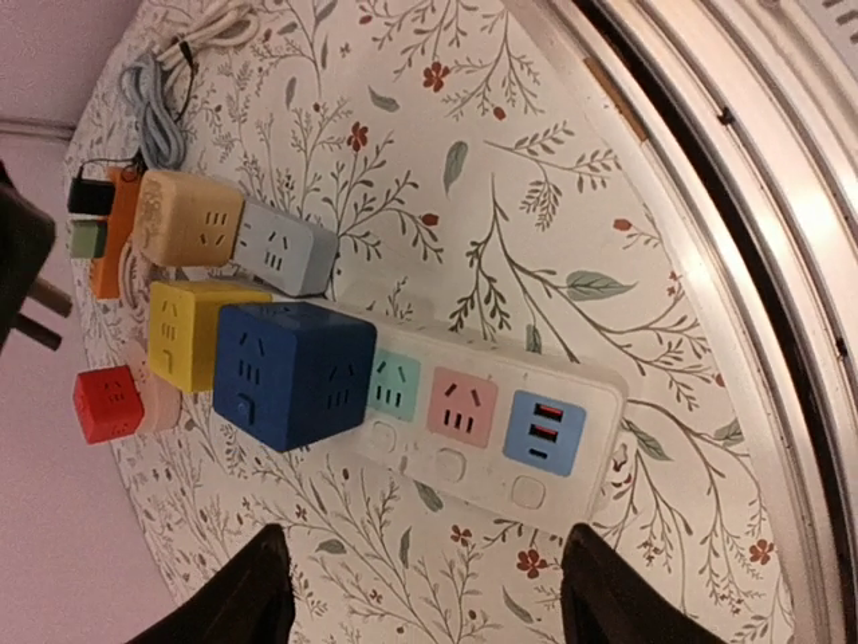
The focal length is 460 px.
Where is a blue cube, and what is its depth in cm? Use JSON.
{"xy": [292, 368], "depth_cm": 18.9}
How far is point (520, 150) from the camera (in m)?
0.220
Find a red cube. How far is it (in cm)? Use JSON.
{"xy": [109, 405], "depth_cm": 37.1}
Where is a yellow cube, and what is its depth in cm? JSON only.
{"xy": [185, 307], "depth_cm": 23.3}
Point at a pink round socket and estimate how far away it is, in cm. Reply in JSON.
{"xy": [162, 399], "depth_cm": 38.9}
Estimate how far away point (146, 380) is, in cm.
39.2
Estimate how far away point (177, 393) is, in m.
0.404
